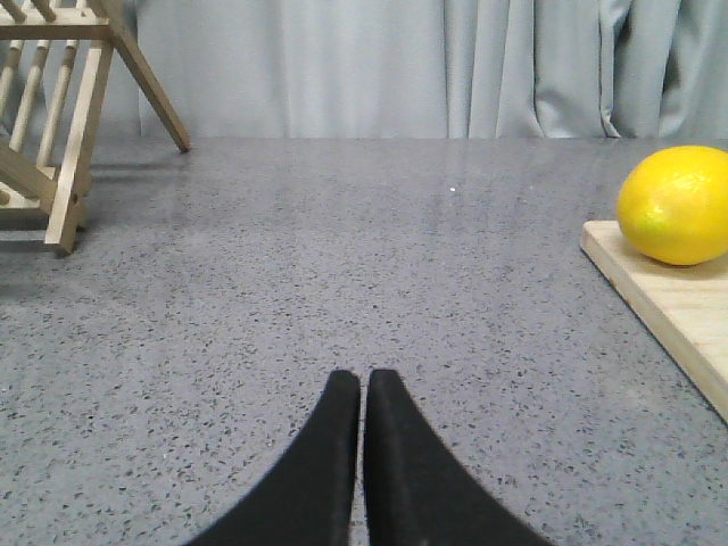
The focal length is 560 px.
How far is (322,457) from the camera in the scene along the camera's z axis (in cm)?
7.7

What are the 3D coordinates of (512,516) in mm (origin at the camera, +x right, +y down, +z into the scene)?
(17, 30, 65)

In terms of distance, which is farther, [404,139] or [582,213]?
[404,139]

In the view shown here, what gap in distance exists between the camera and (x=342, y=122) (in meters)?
0.69

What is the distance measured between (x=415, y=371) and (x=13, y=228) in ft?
1.11

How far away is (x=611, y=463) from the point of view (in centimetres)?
21.1

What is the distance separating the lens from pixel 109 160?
1.953 ft

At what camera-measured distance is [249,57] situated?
2.161 feet

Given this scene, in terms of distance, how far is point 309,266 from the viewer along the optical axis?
14.36 inches

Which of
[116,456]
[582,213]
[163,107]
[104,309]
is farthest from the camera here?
[163,107]

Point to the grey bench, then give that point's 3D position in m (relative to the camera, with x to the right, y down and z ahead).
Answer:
(342, 262), at (-0.014, 0.008, 0.370)

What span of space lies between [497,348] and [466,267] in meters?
0.09

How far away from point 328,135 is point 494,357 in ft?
1.59

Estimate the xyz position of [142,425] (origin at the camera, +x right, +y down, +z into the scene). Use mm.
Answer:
(-91, 72, 231)

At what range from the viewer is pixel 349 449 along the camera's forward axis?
8.8 centimetres

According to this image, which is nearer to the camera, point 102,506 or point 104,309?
point 102,506

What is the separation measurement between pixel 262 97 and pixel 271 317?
17.30 inches

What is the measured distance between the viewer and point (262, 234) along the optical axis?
0.41 meters
